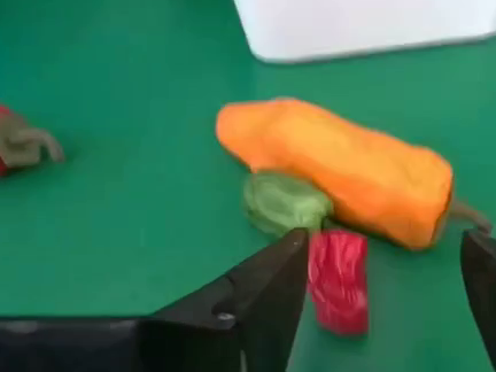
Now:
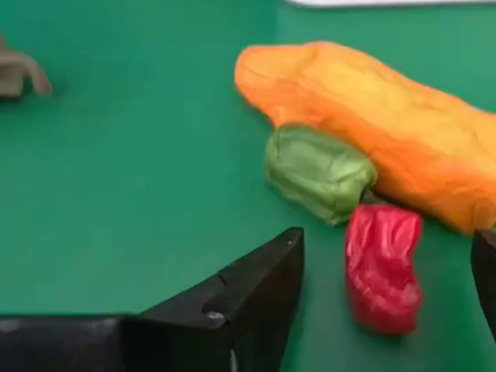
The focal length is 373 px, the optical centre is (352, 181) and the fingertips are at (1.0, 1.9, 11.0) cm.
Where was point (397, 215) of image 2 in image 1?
[347, 238]
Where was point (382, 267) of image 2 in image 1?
[336, 281]
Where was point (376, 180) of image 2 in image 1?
[332, 211]
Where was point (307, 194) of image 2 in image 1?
[277, 226]
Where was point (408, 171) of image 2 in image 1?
[356, 202]
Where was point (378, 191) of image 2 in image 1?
[335, 219]
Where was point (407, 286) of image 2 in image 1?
[357, 295]
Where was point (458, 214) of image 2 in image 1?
[400, 233]
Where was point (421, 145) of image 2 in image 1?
[365, 180]
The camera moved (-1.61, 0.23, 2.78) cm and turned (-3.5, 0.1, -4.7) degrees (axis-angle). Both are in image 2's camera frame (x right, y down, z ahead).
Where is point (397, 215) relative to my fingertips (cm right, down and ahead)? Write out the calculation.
Same point in image 1: (347, 238)
Lens distortion: small
Without the rotation = (347, 238) rotated by (3.5, -0.1, 4.7) degrees = (343, 214)
Disparity in x = 343 - 397 = -54 px
Pixels from centre = 343 - 352 = -9 px
Depth = (focal length * move right - pixels from centre * move ahead) / disparity = (373 * (-1.61) - (-9) * 2.78) / (-54) = (-600.53 - (-25.02)) / (-54) = -575.51 / (-54) = 10.7 cm
Right of the camera = (x - centre x) * depth / focal length = (397 - 352) * 10.7 / 373 = 1.3 cm
Down from the camera = (y - centre y) * depth / focal length = (215 - 181) * 10.7 / 373 = 1.0 cm
Offset = (right, down, depth) - fingertips = (1.3, 1.0, 10.7) - (1.0, 1.9, 11.0) = (0.3, -0.9, -0.3) cm
Between the fingers? yes
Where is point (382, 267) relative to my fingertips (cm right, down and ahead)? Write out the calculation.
Same point in image 1: (336, 281)
Lens distortion: small
Without the rotation = (336, 281) rotated by (3.5, -0.1, 4.7) degrees = (328, 255)
Disparity in x = 328 - 382 = -54 px
Pixels from centre = 328 - 352 = -24 px
Depth = (focal length * move right - pixels from centre * move ahead) / disparity = (373 * (-1.61) - (-24) * 2.78) / (-54) = (-600.53 - (-66.72)) / (-54) = -533.81 / (-54) = 9.9 cm
Right of the camera = (x - centre x) * depth / focal length = (382 - 352) * 9.9 / 373 = 0.8 cm
Down from the camera = (y - centre y) * depth / focal length = (267 - 181) * 9.9 / 373 = 2.3 cm
Offset = (right, down, depth) - fingertips = (0.8, 2.3, 9.9) - (1.0, 1.9, 11.0) = (-0.2, 0.4, -1.1) cm
Between the fingers? yes
